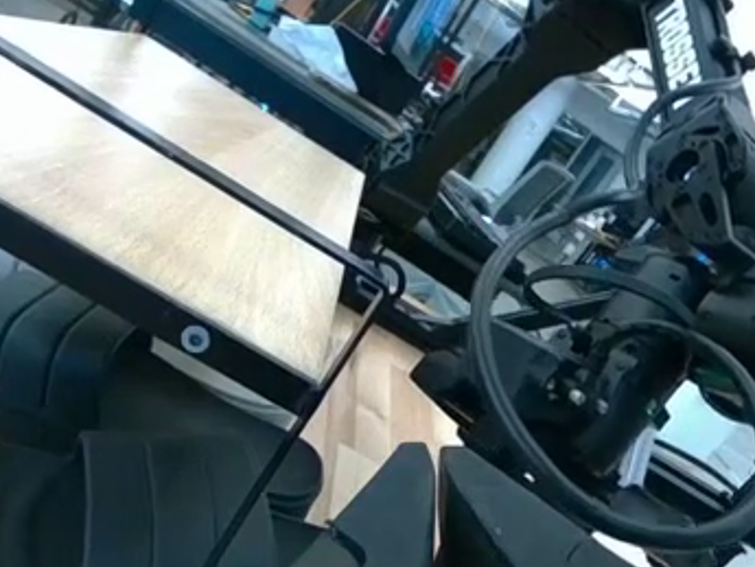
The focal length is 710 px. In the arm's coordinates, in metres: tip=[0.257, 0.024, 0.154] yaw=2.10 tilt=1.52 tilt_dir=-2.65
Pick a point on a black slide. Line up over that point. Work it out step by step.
Black slide: pixel (42, 533)
Where the gripper would land: below the image
Gap right in the image ≈ -0.055 m
Gap up in the image ≈ 0.098 m
Image right, in the arm's axes = (cos(yaw), sin(yaw)) = (cos(2.10), sin(2.10)) = (-0.505, 0.863)
Image up, in the arm's axes = (-sin(yaw), cos(yaw)) = (-0.863, -0.505)
Move = gap right * image right + gap up * image up = -0.055 * (-0.505, 0.863) + 0.098 * (-0.863, -0.505) = (-0.057, -0.097) m
New position = tip + move = (0.257, 0.024) + (-0.057, -0.097) = (0.200, -0.073) m
Length of the move = sqrt((-0.057)^2 + (-0.097)^2) = 0.113 m
Lined up to begin with (within 0.02 m)? 0.113 >= 0.02, so no
